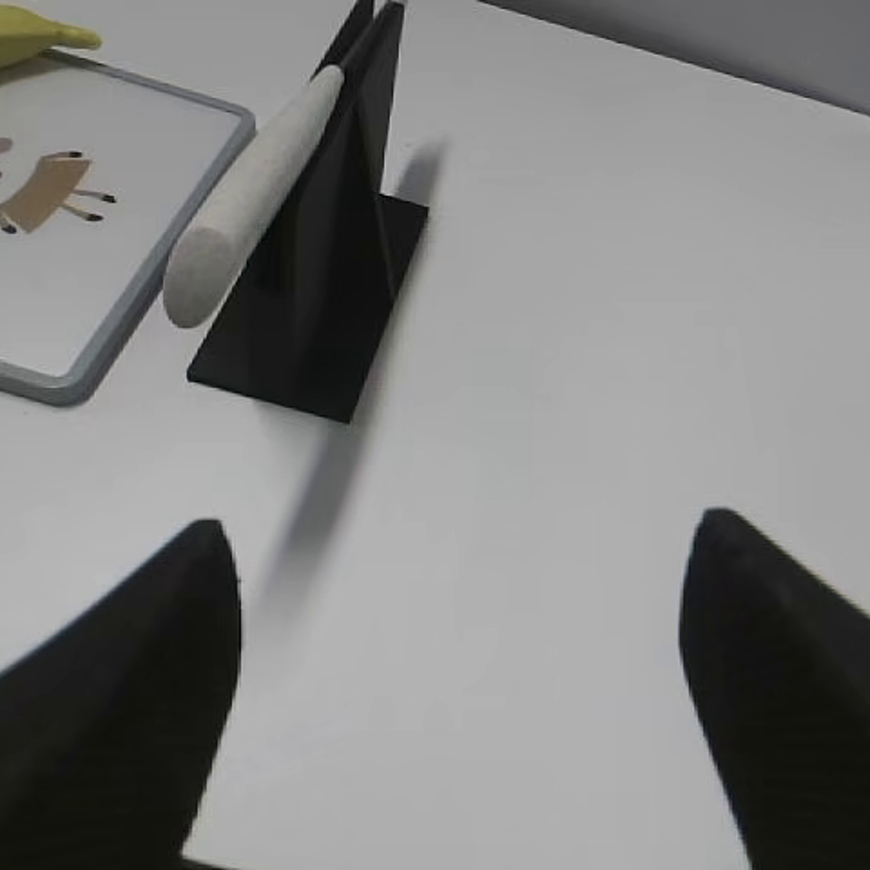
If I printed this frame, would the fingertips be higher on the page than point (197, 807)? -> yes
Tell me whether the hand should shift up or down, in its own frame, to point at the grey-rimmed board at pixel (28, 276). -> down
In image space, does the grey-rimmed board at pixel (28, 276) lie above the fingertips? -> yes
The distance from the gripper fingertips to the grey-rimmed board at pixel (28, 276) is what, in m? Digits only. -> 0.369
